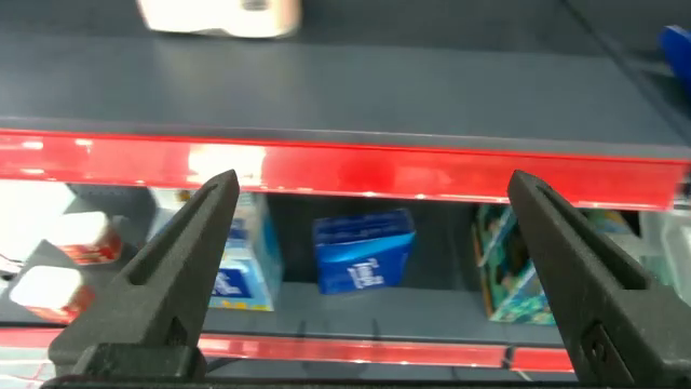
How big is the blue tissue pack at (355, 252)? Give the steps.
Actual size ≈ 14.5 cm
Edge pixels: (316, 257), (411, 246)
Size in pixels = √((411 - 316)² + (257 - 246)²) = 96 px
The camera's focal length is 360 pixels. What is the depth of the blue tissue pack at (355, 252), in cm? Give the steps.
Distance = focal length · actual size / size in pixels = 360 · 14.5 / 96 = 54.4 cm
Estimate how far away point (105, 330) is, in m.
0.067
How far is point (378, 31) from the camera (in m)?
0.371
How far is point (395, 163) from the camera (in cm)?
25.2
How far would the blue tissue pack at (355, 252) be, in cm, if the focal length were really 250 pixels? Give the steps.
Distance = focal length · actual size / size in pixels = 250 · 14.5 / 96 = 37.8 cm
